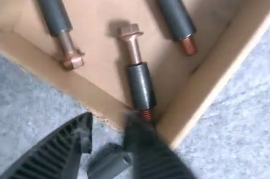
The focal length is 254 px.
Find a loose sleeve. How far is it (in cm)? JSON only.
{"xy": [107, 165], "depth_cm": 20.2}
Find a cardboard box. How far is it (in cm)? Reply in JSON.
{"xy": [60, 75], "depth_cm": 17.8}
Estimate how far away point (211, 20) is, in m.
0.191
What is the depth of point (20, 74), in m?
0.211
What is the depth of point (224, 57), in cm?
16.4
